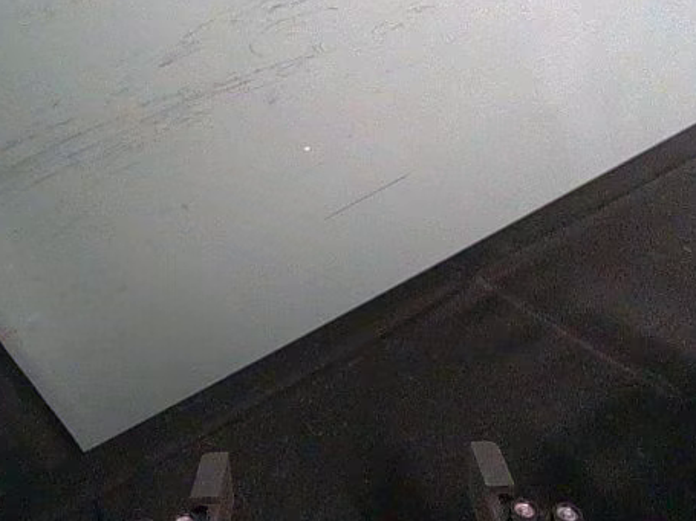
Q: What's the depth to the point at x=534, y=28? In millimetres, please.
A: 776 millimeters from the camera.
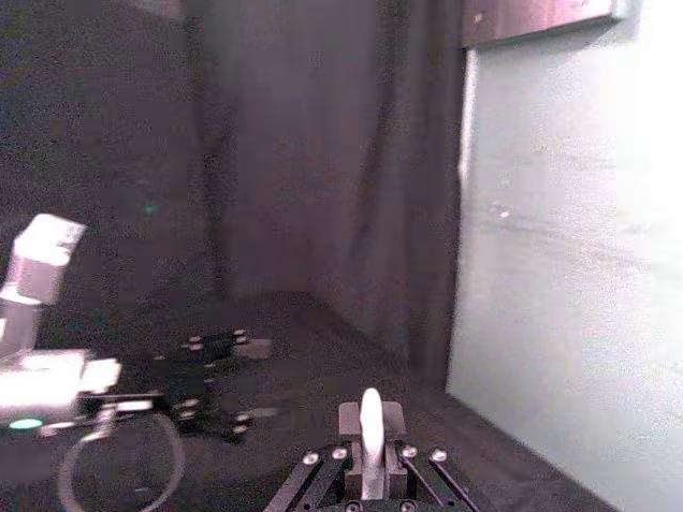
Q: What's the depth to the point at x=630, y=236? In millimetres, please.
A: 612 millimeters from the camera.
